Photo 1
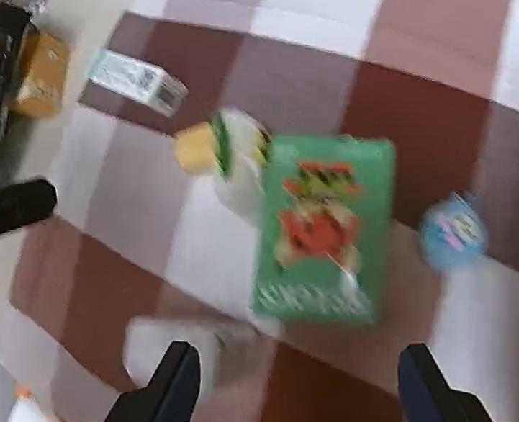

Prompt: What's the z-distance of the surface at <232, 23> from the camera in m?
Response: 0.346

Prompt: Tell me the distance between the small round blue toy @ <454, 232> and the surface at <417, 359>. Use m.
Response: 0.149

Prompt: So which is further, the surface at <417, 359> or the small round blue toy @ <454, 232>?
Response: small round blue toy @ <454, 232>

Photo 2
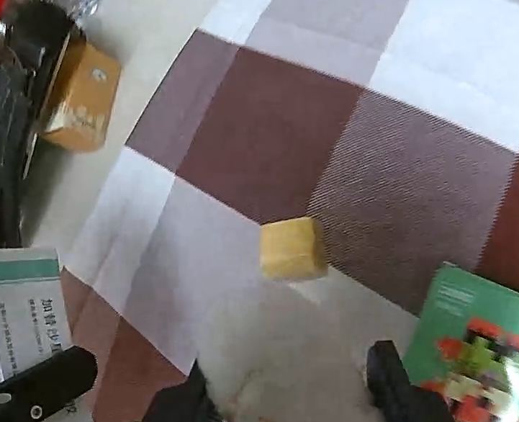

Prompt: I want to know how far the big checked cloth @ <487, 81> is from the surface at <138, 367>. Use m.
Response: 0.284

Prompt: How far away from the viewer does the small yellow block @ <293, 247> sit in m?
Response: 0.231

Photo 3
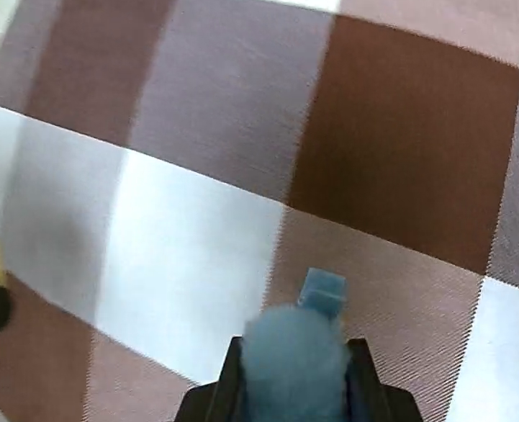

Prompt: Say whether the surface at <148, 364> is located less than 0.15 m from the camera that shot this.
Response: Nope

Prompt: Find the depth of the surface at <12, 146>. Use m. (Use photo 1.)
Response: 0.430

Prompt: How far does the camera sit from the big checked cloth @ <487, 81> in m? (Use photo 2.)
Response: 0.223

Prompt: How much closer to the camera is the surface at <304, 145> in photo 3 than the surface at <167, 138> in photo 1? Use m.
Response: 0.158

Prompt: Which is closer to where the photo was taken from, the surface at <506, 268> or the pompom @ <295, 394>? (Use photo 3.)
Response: pompom @ <295, 394>

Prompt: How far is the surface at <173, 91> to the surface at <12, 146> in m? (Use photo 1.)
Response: 0.224

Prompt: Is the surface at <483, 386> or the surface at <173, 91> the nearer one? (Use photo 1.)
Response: surface at <483, 386>

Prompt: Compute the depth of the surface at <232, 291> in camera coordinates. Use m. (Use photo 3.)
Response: 0.194

